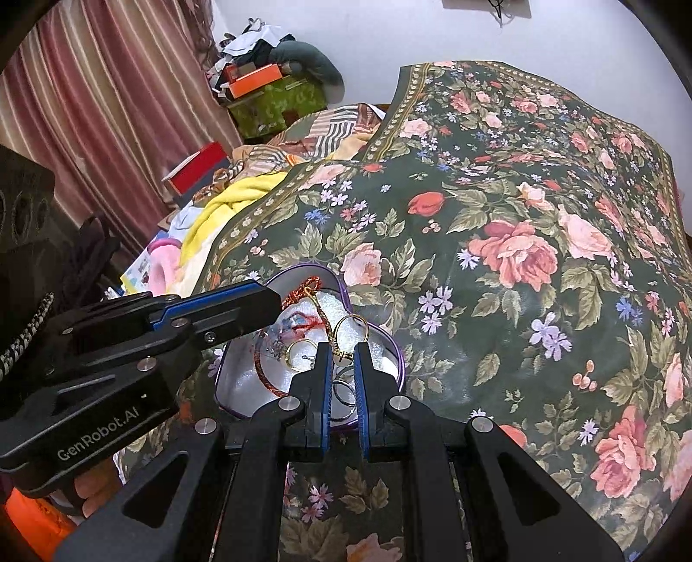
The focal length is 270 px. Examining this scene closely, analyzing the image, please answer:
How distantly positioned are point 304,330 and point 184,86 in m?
1.81

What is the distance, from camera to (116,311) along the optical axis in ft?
0.33

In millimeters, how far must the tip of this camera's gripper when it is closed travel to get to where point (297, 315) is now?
40

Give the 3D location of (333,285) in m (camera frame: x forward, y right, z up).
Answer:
(0.152, -0.002, 0.000)

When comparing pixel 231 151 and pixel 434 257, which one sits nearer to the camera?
pixel 434 257

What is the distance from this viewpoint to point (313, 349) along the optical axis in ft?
0.46

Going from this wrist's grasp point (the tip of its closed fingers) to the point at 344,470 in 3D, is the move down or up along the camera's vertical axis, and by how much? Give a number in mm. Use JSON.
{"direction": "down", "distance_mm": 61}

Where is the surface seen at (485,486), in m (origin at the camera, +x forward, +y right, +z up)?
(0.042, 0.035, -0.047)

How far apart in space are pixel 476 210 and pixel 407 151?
10.59 inches

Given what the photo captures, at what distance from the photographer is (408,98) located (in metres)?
0.43

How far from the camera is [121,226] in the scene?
1.16 metres

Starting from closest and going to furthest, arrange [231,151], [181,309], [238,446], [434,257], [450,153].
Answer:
[238,446] → [181,309] → [434,257] → [450,153] → [231,151]

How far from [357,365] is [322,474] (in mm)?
74

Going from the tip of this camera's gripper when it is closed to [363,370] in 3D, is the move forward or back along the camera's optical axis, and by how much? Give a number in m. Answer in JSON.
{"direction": "back", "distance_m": 0.033}

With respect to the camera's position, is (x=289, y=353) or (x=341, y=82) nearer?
(x=289, y=353)

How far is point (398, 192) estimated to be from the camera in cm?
21.3

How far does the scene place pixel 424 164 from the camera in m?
0.23

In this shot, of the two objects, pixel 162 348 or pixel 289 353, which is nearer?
pixel 162 348

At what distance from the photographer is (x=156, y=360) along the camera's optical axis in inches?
2.52

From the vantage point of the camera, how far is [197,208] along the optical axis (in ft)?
2.16

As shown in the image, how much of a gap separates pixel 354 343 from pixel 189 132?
69.07 inches

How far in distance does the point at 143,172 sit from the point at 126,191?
0.15 m

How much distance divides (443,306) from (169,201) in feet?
5.62

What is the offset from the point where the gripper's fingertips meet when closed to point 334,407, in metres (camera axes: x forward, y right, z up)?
(-0.008, -0.003, -0.023)

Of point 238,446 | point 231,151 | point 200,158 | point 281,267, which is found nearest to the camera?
point 238,446

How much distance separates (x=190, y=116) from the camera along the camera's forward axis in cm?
121.8

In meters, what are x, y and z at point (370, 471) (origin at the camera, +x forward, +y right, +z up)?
(0.113, 0.017, -0.096)
